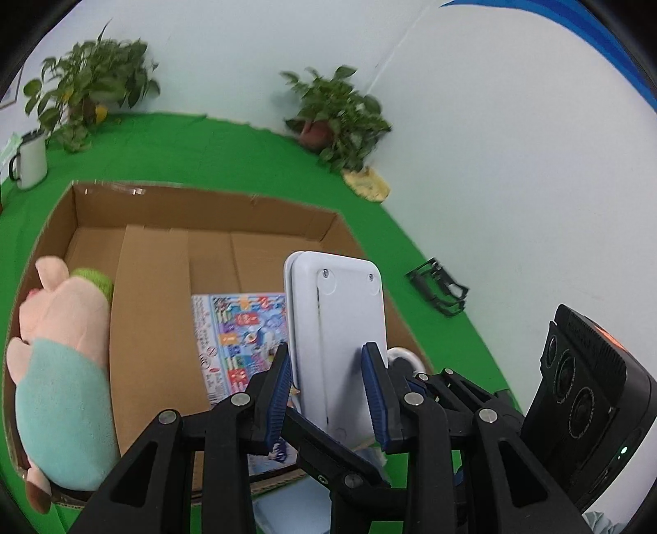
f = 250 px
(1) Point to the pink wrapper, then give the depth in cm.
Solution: no pink wrapper in view
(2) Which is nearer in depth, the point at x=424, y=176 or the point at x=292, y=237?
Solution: the point at x=292, y=237
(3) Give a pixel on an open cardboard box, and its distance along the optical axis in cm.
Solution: x=205, y=205, 31.9 cm
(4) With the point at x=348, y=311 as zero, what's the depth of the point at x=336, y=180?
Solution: 66.4 cm
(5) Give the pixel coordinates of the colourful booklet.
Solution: x=238, y=328
